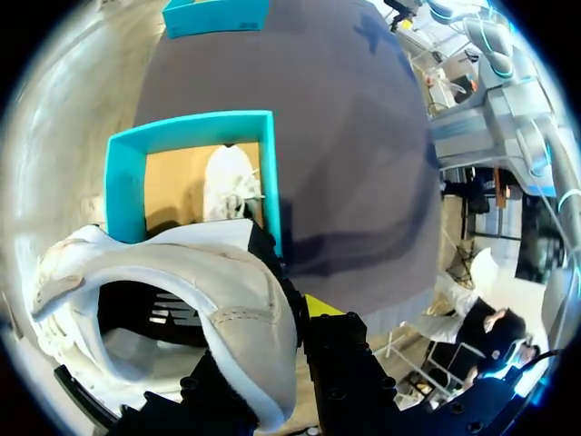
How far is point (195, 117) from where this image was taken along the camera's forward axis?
241mm

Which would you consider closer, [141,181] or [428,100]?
[141,181]

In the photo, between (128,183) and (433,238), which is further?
(433,238)

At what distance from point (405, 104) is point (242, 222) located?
28.28 inches

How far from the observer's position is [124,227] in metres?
0.26

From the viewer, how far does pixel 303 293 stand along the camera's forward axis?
0.45 m

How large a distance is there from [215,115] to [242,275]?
27.3 cm

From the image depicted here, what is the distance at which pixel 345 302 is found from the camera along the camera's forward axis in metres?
0.48

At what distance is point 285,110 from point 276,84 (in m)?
0.08

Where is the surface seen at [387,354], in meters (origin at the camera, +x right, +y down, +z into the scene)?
(1.116, 1.500, 1.589)

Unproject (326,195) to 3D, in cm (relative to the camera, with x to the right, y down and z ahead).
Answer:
(8.8, -6.3, 44.4)

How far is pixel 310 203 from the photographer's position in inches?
17.19

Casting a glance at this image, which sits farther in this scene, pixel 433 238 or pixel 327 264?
pixel 433 238

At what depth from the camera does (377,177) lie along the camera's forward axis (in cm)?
47.6

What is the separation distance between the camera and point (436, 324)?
1.15 meters

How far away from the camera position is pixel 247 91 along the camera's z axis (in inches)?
14.92

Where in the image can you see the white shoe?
[219, 291]

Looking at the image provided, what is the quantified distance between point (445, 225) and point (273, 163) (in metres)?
2.27
